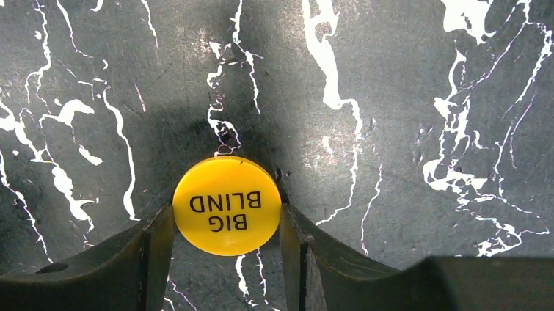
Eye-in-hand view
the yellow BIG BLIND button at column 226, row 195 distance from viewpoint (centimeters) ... 14.1
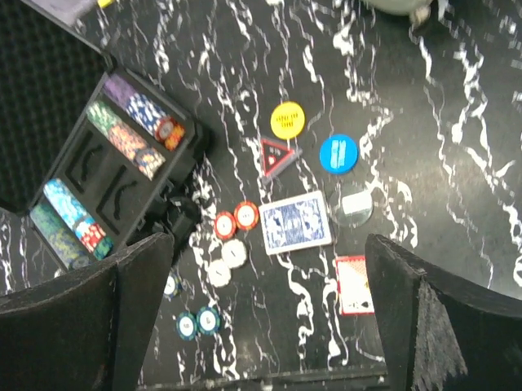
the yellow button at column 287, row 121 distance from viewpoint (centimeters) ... 49.2
